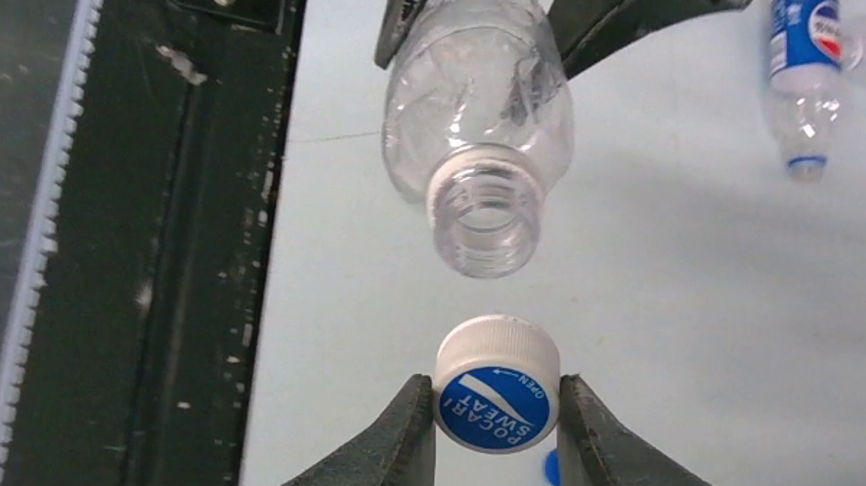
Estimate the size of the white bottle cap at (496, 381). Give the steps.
Actual span ≈ 3.1 cm
Edge pixels: (492, 452), (500, 315)
Span in pixels = √((500 − 492)² + (452 − 315)²) = 137 px
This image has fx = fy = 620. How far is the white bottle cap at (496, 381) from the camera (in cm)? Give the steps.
Depth = focal length × actual span / span in pixels = 620 × 3.1 / 137 = 14.0 cm
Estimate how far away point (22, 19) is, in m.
0.38
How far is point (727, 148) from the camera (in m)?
0.54
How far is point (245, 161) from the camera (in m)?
0.41
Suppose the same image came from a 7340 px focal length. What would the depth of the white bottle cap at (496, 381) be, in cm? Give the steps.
Depth = focal length × actual span / span in pixels = 7340 × 3.1 / 137 = 166.1 cm
